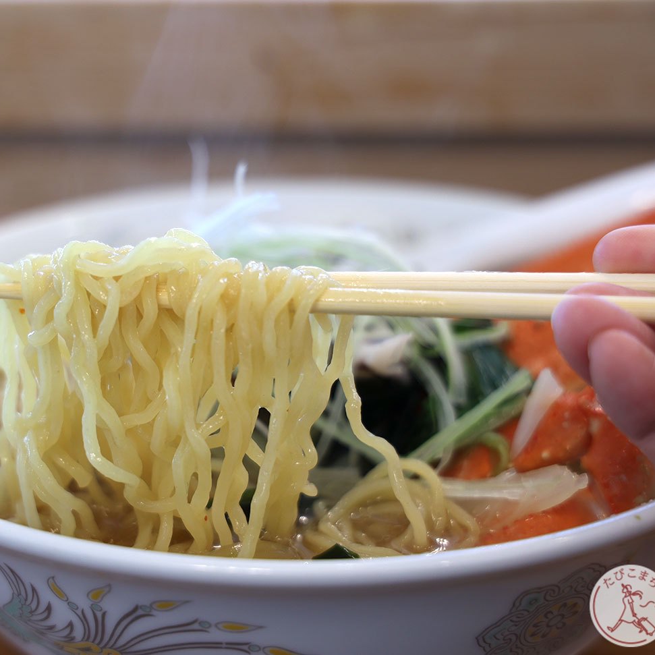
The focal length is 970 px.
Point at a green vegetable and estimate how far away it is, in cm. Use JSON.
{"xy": [479, 417], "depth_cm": 21.6}
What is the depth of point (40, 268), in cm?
18.9
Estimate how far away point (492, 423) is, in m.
0.22
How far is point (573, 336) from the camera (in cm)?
15.9
